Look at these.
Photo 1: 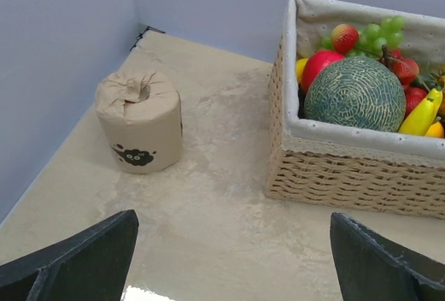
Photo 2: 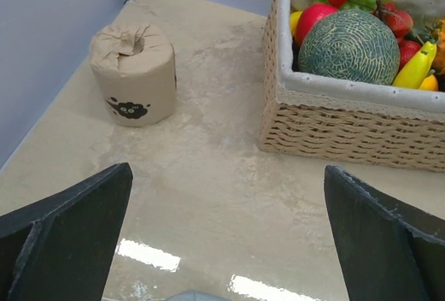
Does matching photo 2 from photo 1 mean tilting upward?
no
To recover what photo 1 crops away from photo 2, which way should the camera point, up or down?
down
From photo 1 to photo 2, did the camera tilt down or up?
down
